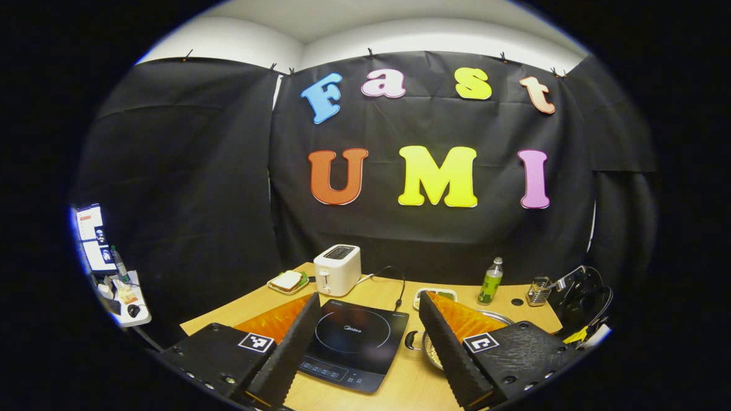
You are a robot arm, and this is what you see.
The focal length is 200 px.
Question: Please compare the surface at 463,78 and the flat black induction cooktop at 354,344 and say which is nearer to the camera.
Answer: flat black induction cooktop at 354,344

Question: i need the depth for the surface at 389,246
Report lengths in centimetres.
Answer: 84.5

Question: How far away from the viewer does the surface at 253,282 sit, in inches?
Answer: 34.0

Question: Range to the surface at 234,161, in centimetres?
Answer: 81.7

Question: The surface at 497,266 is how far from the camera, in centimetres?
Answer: 49.9

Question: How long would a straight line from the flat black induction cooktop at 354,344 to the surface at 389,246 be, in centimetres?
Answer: 53.5

